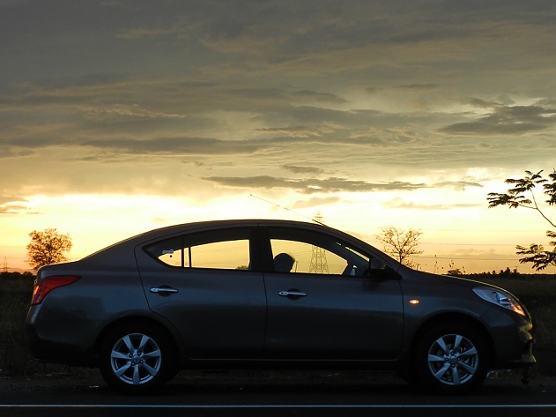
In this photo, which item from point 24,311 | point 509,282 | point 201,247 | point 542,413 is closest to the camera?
point 542,413

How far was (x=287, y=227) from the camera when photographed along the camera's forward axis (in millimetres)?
10774

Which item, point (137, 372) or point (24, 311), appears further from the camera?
point (24, 311)

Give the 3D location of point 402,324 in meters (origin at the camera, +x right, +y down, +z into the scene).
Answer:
(1.37, 1.28, 10.48)

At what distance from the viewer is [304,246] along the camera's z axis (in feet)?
35.4

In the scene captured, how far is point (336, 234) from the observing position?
10.8 meters

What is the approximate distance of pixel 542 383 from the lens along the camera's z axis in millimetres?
11718

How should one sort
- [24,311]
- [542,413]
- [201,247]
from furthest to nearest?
[24,311]
[201,247]
[542,413]

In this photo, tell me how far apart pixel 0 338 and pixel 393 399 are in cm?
819

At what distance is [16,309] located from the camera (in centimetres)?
1834

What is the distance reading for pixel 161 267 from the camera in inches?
415

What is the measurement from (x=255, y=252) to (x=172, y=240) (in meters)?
0.95

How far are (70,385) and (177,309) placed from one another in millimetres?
1881

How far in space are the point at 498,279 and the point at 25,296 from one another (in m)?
31.1

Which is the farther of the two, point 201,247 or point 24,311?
point 24,311

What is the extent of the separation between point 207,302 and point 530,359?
370 cm

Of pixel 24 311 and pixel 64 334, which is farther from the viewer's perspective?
pixel 24 311

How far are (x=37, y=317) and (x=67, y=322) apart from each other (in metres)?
0.35

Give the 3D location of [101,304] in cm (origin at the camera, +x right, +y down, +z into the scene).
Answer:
(-191, 104, 1030)

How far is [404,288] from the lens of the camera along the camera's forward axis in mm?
10593

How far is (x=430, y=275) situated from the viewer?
10751 mm

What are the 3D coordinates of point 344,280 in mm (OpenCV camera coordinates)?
(746, 805, 10620)

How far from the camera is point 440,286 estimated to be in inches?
420
